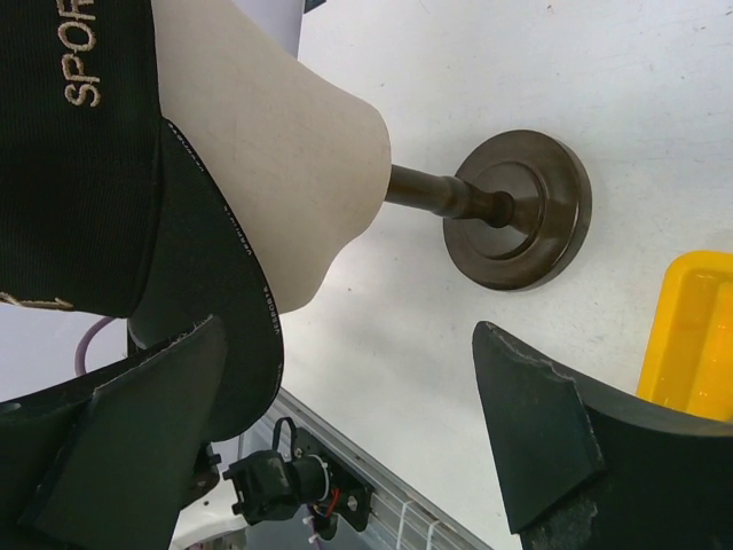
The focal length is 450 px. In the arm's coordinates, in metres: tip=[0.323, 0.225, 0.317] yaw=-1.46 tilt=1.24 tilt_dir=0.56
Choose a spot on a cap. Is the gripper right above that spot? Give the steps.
Cap: at (103, 148)
Going straight down, the gripper lands at: (643, 338)
Offset right in the image ≈ -0.062 m
Offset up in the image ≈ 0.067 m
Image right, in the arm's axes = (cos(yaw), sin(yaw)) = (cos(-1.46), sin(-1.46)) = (0.111, -0.994)
Image up, in the arm's axes = (-sin(yaw), cos(yaw)) = (0.994, 0.111)
Move = offset right * image right + offset up * image up = -0.062 * (0.111, -0.994) + 0.067 * (0.994, 0.111) = (0.060, 0.069) m
New position = tip + move = (0.323, 0.225) + (0.060, 0.069) = (0.383, 0.294) m
Length of the move = sqrt(0.060^2 + 0.069^2) = 0.091 m
Lined up (within 0.02 m)? 0.091 >= 0.02, so no
